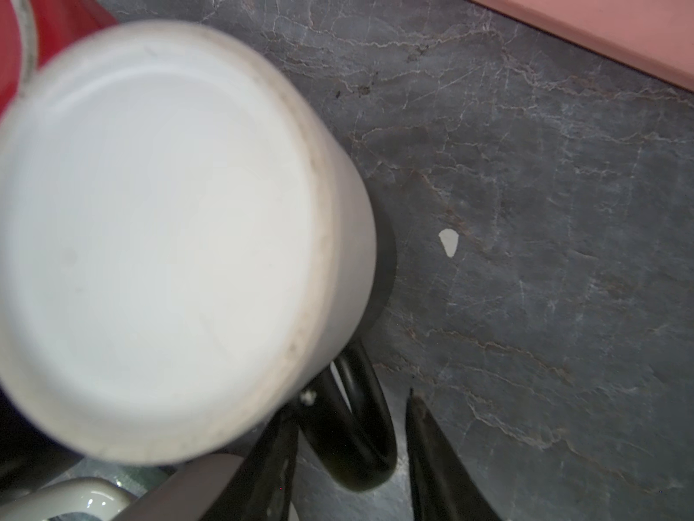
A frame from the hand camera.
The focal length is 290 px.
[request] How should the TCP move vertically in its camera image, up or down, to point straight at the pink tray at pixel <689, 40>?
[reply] up
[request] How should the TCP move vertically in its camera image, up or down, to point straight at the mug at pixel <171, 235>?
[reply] up
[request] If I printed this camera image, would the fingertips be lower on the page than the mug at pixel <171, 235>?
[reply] yes
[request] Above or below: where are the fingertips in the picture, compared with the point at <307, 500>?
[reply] above
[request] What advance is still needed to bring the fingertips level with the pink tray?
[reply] 88 millimeters
